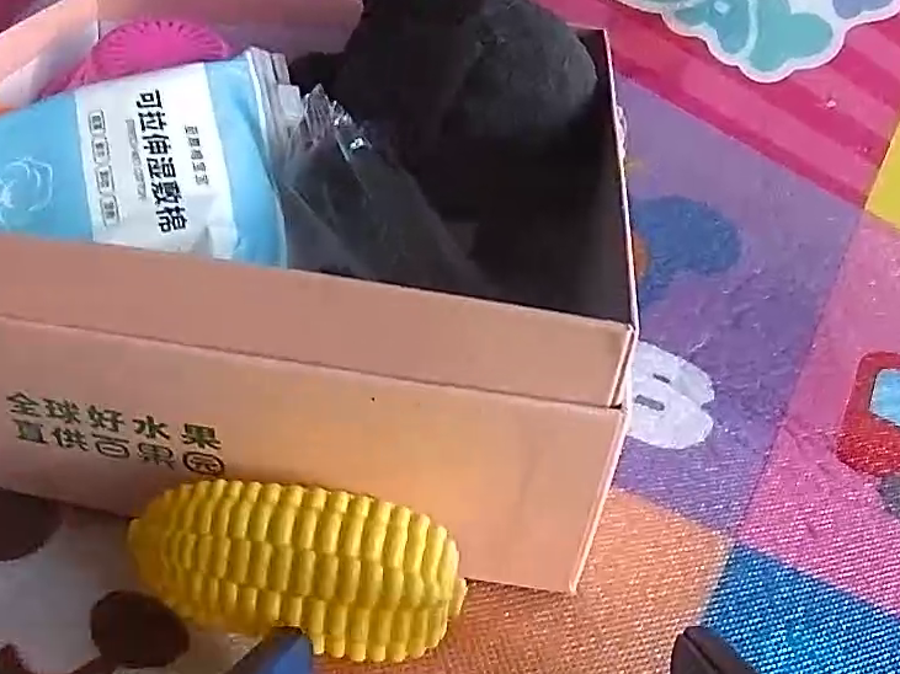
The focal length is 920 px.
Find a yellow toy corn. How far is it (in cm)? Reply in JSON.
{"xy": [302, 570], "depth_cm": 16.0}
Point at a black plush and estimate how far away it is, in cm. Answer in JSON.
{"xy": [468, 90], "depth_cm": 22.9}
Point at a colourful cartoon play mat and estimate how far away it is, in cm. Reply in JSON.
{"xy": [850, 151], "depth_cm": 34.4}
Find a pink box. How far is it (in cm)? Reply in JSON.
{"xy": [185, 397], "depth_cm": 16.6}
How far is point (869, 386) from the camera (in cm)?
27.7
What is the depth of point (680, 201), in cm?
33.5
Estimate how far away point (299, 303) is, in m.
0.15
